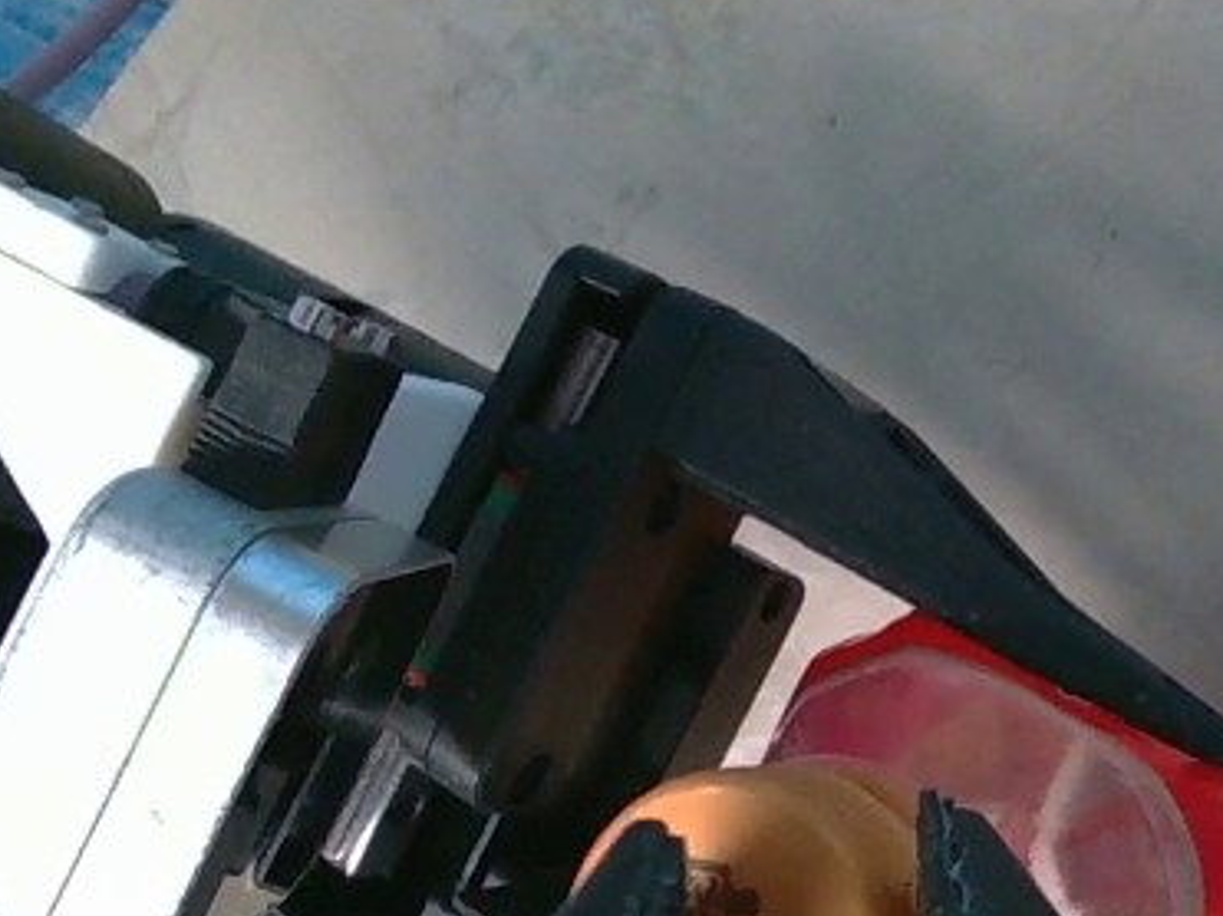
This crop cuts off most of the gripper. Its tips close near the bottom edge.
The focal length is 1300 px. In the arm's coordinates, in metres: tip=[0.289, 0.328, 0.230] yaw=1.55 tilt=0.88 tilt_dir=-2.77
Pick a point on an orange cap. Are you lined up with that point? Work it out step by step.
Orange cap: pixel (799, 848)
Where the gripper would land, going straight down: (801, 883)
Error right in the picture ≈ 0.003 m
Error up in the picture ≈ 0.002 m
Picture right, in the arm's axes = (cos(yaw), sin(yaw)) = (cos(1.55), sin(1.55)) = (0.021, 1.000)
Picture up, in the arm's axes = (-sin(yaw), cos(yaw)) = (-1.000, 0.021)
Move = error right · picture right + error up · picture up = 0.003 · (0.021, 1.000) + 0.002 · (-1.000, 0.021) = (-0.002, 0.003) m
Goal = tip + move = (0.289, 0.328) + (-0.002, 0.003) = (0.287, 0.331) m
Distance to move = √((-0.002)² + 0.003²) = 0.004 m
Lined up (within 0.02 m)? 0.004 < 0.02, so yes
